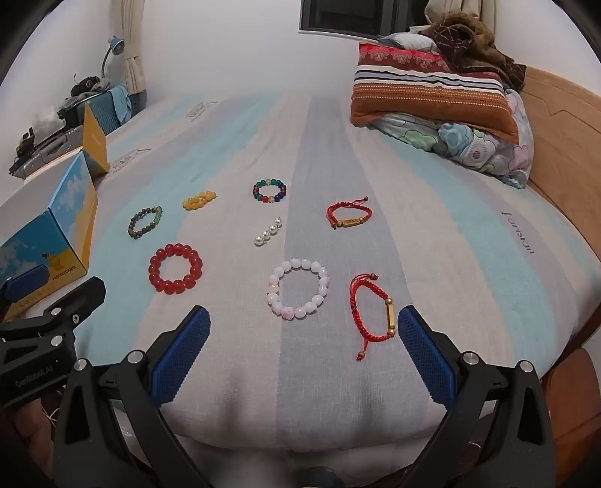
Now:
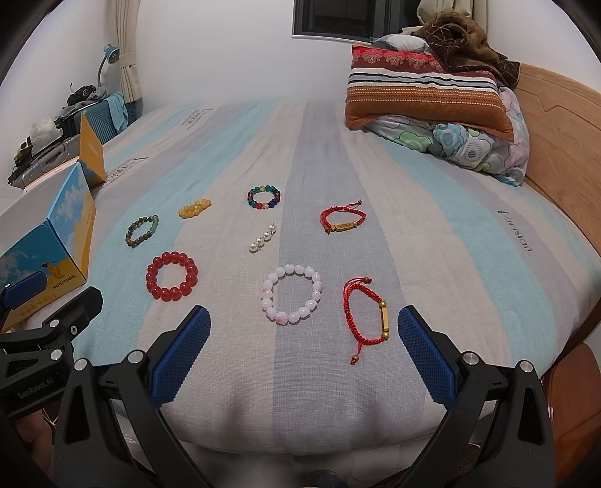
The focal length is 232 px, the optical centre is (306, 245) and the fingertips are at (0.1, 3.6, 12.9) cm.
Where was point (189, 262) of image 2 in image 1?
[194, 254]
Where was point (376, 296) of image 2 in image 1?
[382, 293]
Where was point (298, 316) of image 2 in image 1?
[305, 311]
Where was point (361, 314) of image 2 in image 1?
[367, 310]
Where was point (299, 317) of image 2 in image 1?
[305, 312]
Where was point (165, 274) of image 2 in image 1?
[169, 266]
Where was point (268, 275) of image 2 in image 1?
[274, 269]
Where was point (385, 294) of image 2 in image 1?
[391, 290]
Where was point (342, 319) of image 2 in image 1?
[348, 315]
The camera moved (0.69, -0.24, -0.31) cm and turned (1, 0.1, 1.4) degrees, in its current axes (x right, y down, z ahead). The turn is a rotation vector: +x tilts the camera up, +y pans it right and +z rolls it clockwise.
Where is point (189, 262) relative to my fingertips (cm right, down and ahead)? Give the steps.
Match in image 1: (194, 254)
Lens distortion: small
Without the rotation = (194, 254) rotated by (-1, -0.1, -1.4) degrees = (194, 261)
Disparity in x = 194 - 189 = 5 px, too small to triangulate
Depth by eye ≈ 26.0 cm
Right of the camera ≈ -14.4 cm
Down from the camera ≈ 2.1 cm
From the fingertips = (right, down, depth) - fingertips = (-14.4, 2.1, 26.0) - (0.1, 3.6, 12.9) = (-14.5, -1.5, 13.1) cm
Would the fingertips close on that exact spot? no
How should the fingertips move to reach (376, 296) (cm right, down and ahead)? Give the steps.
Match in image 1: (382, 293)
Lens distortion: small
Without the rotation = (382, 293) rotated by (-1, -0.1, -1.4) degrees = (383, 295)
Disparity in x = 383 - 376 = 7 px, too small to triangulate
Depth by eye ≈ 24.3 cm
Right of the camera ≈ 7.7 cm
Down from the camera ≈ 5.7 cm
From the fingertips = (right, down, depth) - fingertips = (7.7, 5.7, 24.3) - (0.1, 3.6, 12.9) = (7.6, 2.1, 11.4) cm
Would the fingertips close on that exact spot? no
